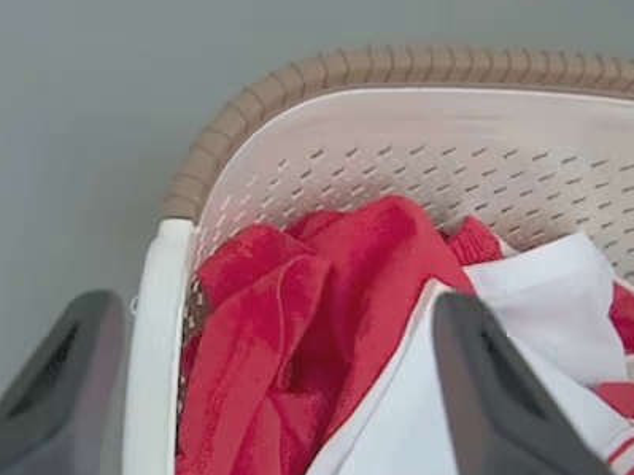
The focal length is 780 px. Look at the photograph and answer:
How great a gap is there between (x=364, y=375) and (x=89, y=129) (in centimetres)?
17.0

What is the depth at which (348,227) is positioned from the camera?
28.5 cm

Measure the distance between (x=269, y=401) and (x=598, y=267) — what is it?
0.561 ft

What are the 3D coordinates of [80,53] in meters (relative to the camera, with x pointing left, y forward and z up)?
(0.109, 0.353, 0.085)

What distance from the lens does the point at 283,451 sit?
269mm

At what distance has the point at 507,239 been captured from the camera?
0.36m

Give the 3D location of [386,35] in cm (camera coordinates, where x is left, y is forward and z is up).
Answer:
(-3.4, 40.0, 10.1)

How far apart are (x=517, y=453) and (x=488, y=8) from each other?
1.251 ft

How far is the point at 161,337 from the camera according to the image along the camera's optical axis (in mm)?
181

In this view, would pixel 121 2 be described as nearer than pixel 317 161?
No

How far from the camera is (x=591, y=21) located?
0.44 metres

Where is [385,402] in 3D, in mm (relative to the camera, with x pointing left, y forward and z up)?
(-23, 273, -58)

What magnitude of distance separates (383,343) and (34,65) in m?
0.20

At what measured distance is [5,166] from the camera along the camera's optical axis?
33.0 cm

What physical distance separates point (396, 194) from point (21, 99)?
173 millimetres

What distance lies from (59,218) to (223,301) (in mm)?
102

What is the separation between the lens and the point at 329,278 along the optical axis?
0.28 m

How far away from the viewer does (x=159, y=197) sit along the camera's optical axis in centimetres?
34.7

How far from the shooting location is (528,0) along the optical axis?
1.420 ft
